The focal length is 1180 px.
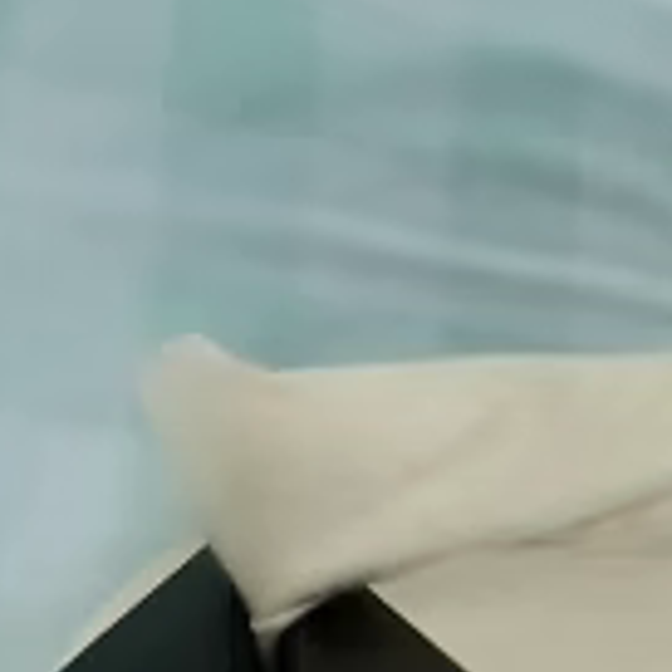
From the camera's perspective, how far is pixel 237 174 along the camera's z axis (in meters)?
0.298

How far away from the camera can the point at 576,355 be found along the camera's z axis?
326 millimetres

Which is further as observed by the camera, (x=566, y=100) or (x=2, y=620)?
(x=566, y=100)

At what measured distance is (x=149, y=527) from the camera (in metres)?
0.275

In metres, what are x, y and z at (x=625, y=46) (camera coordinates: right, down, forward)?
(0.083, -0.083, 0.347)

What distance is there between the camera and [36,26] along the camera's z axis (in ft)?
0.933

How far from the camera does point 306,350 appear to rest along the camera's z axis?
29.7 centimetres

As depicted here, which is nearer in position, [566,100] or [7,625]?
[7,625]

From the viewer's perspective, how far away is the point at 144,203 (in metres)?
0.287

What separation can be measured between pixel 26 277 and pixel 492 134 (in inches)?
5.23

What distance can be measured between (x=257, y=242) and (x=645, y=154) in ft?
0.398

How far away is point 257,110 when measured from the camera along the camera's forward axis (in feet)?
0.992

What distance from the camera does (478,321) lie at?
1.039ft

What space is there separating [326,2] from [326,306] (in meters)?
0.081

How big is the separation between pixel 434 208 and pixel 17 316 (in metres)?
0.114

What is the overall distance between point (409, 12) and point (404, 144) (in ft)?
0.122

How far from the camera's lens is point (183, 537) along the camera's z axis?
0.909ft

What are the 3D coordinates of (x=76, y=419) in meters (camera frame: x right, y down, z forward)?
(-0.061, 0.019, 0.273)

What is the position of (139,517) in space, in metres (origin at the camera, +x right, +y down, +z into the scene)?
(-0.046, 0.043, 0.275)

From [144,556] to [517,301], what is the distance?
4.81 inches
